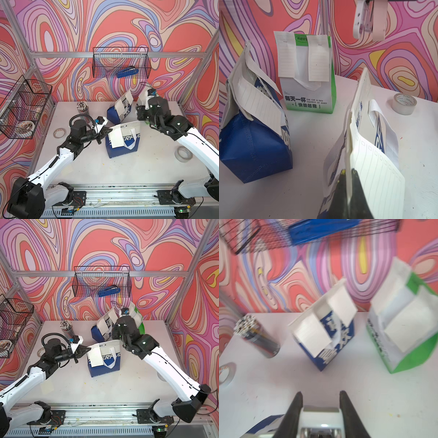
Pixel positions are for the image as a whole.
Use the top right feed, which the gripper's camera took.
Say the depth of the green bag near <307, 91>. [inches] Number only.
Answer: 19.1
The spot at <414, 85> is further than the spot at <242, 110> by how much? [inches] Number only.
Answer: 15.4
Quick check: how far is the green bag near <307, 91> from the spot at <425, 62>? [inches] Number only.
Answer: 22.3
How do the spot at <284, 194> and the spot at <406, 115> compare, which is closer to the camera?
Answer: spot at <284, 194>
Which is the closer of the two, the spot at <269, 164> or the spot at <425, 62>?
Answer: spot at <269, 164>
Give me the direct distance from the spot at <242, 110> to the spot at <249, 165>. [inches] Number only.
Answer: 5.7
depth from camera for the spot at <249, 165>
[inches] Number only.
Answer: 11.9
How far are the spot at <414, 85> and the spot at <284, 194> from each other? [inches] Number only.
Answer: 28.3
